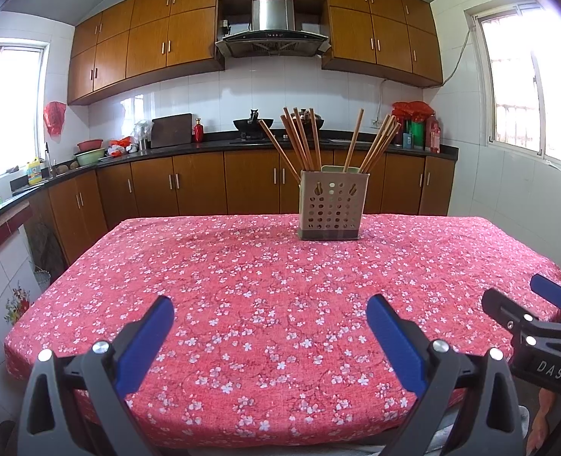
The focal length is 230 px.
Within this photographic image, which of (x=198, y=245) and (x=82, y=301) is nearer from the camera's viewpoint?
(x=82, y=301)

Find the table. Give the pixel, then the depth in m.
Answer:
(235, 328), 0.254 m

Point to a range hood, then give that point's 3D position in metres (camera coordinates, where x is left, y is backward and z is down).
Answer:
(273, 35), at (0.037, -1.284, -1.420)

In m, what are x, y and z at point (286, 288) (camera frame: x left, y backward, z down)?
(-0.008, -0.329, 0.087)

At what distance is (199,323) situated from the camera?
0.255 metres

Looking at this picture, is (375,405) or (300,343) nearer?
(375,405)

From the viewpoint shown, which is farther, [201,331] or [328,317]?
[328,317]

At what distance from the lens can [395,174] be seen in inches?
63.41

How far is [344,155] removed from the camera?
155.4 cm

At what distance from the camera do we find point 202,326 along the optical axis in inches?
9.90

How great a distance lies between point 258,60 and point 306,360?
7.404ft

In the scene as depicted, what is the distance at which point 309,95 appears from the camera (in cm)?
187.3

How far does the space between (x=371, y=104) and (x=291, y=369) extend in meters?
2.337

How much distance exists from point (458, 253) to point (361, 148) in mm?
1309

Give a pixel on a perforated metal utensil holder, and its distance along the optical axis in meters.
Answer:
[330, 204], 0.448 meters

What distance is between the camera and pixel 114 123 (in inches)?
71.68

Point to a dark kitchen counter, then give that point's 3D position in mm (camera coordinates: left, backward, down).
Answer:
(197, 147), at (604, -1559, -593)

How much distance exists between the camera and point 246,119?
1559mm

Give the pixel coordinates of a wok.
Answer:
[254,123]

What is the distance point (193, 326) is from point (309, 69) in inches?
87.64

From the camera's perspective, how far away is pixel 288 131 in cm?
36.6

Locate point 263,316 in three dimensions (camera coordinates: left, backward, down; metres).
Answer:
(0.020, -0.273, 0.110)
